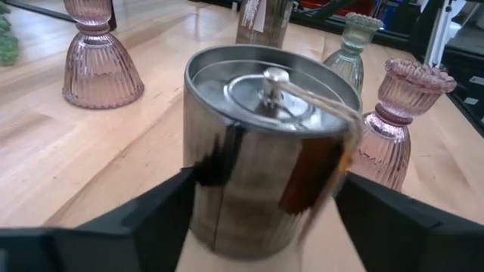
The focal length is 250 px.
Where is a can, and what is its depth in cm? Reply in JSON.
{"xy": [262, 151], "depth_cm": 8.5}
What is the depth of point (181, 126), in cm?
21.4
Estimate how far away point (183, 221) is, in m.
0.089
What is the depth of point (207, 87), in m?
0.105
